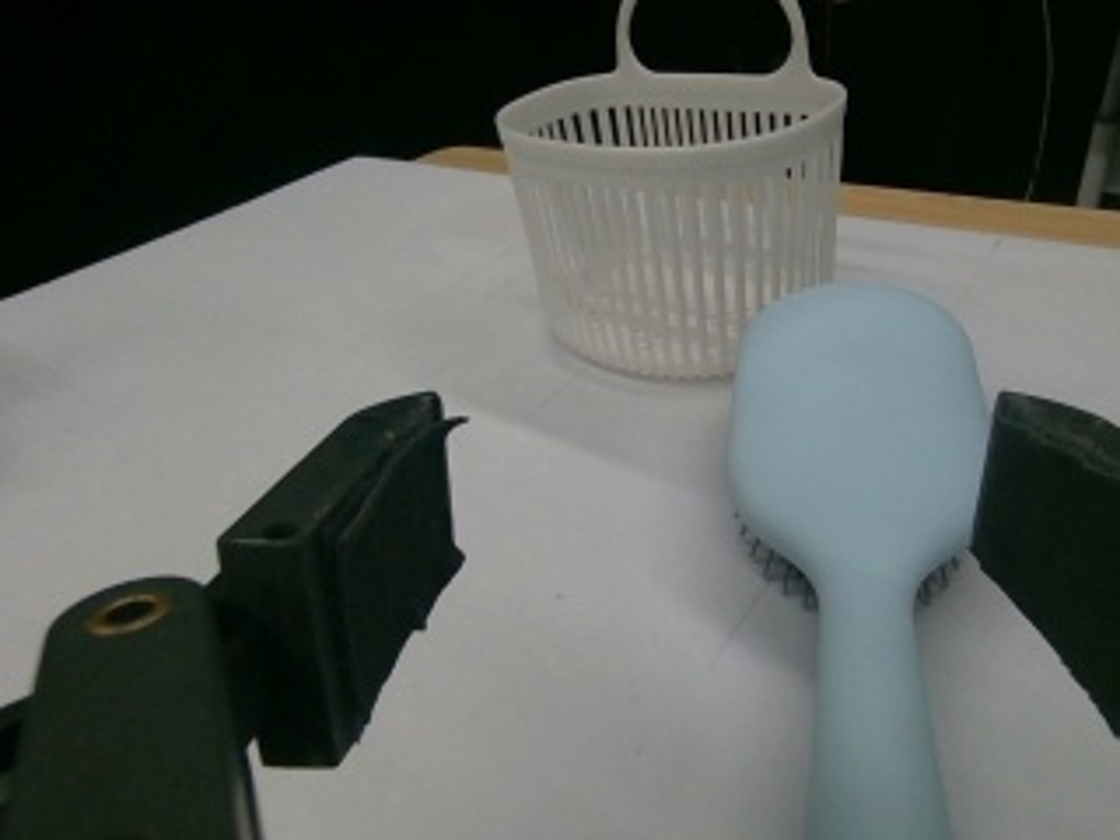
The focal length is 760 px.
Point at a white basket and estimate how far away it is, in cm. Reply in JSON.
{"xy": [673, 166], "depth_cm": 24.2}
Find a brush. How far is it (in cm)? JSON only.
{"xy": [859, 397], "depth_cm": 20.9}
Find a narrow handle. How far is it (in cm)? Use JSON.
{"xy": [880, 799], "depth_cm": 13.4}
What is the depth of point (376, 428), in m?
0.086
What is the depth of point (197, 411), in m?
0.326
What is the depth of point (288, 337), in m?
0.373
